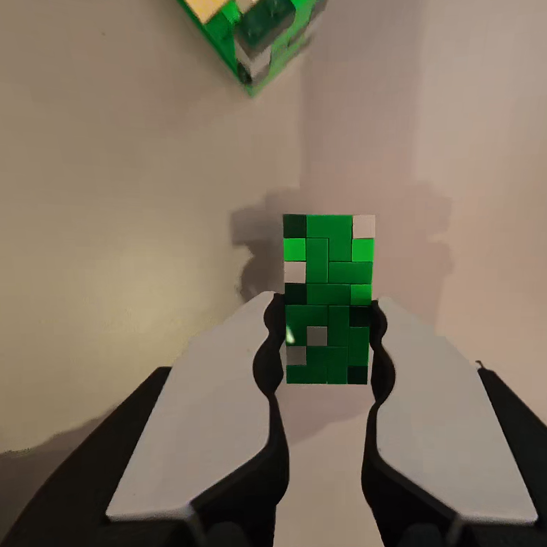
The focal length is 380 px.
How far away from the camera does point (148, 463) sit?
69mm

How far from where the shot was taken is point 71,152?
17.3cm

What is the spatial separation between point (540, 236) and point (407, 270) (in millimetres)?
76

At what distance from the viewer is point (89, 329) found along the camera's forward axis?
0.614 feet

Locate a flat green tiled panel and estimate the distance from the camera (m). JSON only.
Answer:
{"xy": [320, 267], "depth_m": 0.136}

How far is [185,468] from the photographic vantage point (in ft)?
0.220

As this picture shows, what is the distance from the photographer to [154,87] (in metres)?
0.170

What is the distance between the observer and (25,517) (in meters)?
0.062

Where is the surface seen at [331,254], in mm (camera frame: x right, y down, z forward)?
(22, -5, 135)

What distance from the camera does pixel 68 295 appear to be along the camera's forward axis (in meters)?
0.184

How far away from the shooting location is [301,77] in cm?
17.1

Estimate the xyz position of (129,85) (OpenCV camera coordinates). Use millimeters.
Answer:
(-53, -70, 169)

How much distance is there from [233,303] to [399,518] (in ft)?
0.448
